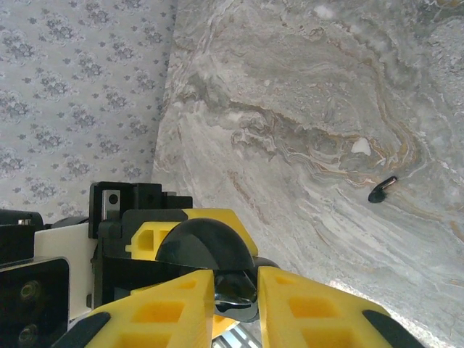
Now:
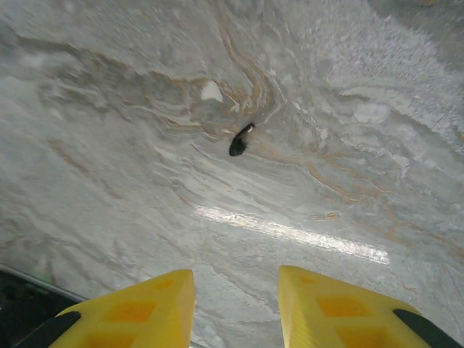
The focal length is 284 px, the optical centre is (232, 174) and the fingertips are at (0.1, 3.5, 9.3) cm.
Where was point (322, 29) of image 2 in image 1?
out of view
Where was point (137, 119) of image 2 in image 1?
[295, 162]
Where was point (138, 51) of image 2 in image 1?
[308, 112]
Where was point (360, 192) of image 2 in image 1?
out of view
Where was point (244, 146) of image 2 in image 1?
[384, 196]
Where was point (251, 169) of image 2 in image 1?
[388, 218]
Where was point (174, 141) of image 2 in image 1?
[321, 183]
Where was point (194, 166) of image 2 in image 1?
[334, 207]
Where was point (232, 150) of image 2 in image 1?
[371, 198]
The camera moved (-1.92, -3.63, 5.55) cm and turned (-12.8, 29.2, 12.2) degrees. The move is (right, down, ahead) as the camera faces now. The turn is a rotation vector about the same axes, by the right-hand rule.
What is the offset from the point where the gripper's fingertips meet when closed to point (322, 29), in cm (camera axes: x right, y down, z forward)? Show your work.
Match in image 1: out of view, so can't triangulate
Estimated depth: about 21.1 cm
Right of the camera: about 6.8 cm
Down from the camera: about -10.9 cm
Offset = (right, down, depth) - fingertips = (6.8, -10.9, 21.1) - (0.1, 3.5, 9.3) = (6.7, -14.4, 11.8) cm
Between the fingers? no
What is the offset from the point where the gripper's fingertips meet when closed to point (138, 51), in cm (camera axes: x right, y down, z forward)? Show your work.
Match in image 1: (308, 112)
Lens distortion: small, but the parallax is too slight for a reliable depth
Estimated depth: about 27.1 cm
Right of the camera: about -9.1 cm
Down from the camera: about -11.9 cm
Offset = (right, down, depth) - fingertips = (-9.1, -11.9, 27.1) - (0.1, 3.5, 9.3) = (-9.2, -15.4, 17.8) cm
Between the fingers? no
